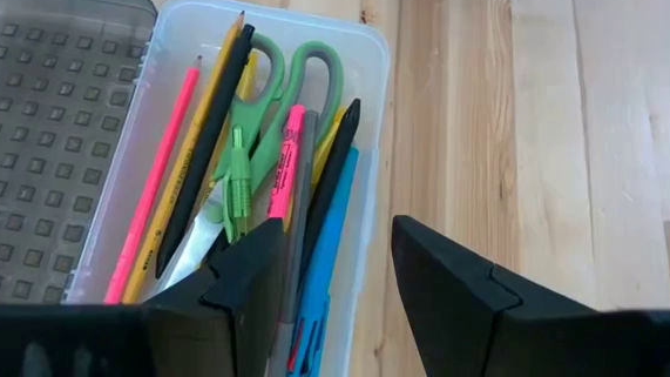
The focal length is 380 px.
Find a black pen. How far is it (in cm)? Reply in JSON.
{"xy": [197, 170], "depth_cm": 20.6}
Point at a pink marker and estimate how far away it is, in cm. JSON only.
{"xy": [293, 130], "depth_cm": 20.7}
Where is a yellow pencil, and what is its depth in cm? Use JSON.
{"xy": [153, 240], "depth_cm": 20.1}
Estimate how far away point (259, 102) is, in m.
0.21
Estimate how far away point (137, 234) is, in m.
0.20
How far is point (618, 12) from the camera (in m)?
0.27
